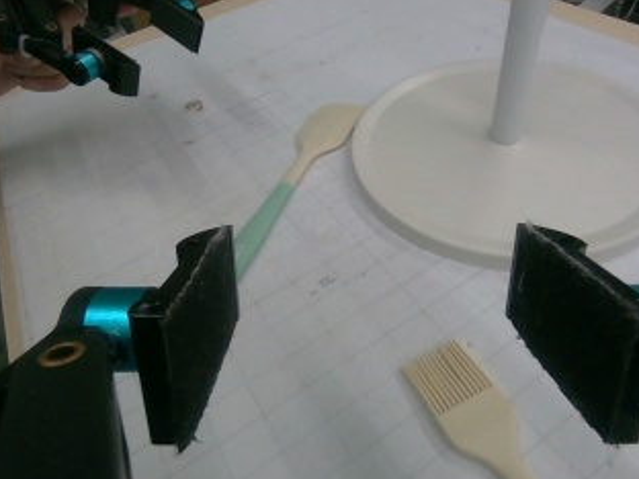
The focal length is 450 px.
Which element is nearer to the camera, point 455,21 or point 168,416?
point 168,416

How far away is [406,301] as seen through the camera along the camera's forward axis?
237 millimetres

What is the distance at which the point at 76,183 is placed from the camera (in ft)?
1.15

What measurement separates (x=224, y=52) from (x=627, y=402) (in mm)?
479

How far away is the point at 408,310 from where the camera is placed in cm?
23.3

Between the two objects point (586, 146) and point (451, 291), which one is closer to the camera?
point (451, 291)

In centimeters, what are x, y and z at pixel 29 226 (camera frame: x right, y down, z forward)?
(-21.0, -1.0, 32.5)

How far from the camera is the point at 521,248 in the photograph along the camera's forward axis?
106 millimetres

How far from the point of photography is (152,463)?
0.20 m

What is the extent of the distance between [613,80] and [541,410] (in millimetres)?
258

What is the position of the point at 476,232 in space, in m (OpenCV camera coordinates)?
(0.088, -0.004, 0.248)

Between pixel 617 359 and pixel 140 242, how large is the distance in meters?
0.28

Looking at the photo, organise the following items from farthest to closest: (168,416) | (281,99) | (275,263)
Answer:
(281,99) → (275,263) → (168,416)

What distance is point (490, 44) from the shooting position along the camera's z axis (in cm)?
40.3

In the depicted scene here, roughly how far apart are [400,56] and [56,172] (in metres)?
0.32

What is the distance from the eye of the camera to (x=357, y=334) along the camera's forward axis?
22.8 cm

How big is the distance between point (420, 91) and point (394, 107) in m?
0.03

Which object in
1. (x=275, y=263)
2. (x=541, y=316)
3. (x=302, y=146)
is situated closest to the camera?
(x=541, y=316)

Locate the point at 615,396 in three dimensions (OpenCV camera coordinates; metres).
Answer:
(0.048, 0.026, 0.071)

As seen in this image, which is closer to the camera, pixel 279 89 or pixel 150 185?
pixel 150 185

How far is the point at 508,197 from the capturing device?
0.26 metres

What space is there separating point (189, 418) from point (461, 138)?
0.902ft

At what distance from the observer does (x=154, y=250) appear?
289 mm
